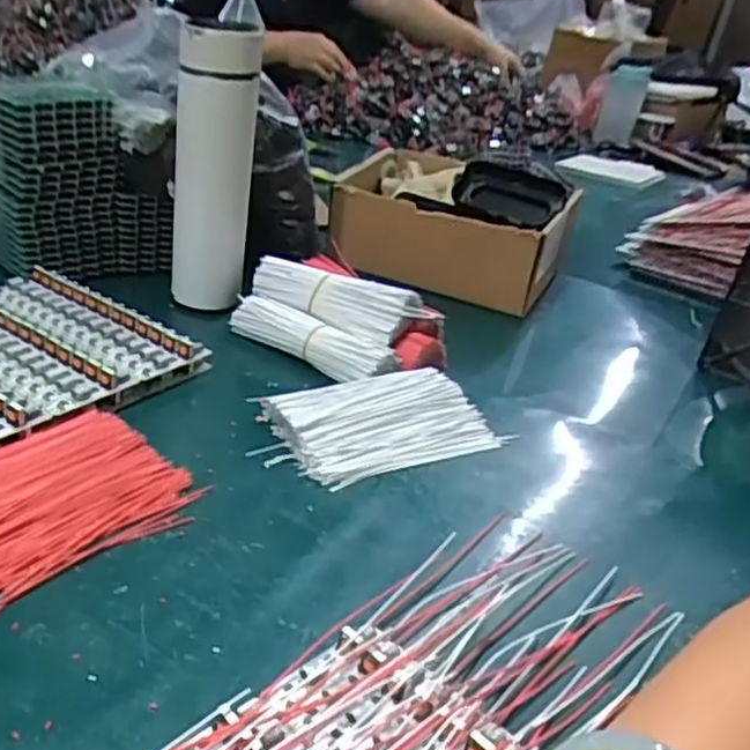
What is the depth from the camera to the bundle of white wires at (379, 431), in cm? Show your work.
Opposite edges: (247, 453), (479, 410)
True span across the view ≈ 16.6 cm
Apparent span = √((479 − 247)² + (453 − 410)²) = 236 px
Focal length ≈ 770 px
Distance from the camera = focal length × true span ÷ apparent span = 770 × 16.6 ÷ 236 = 54.2 cm
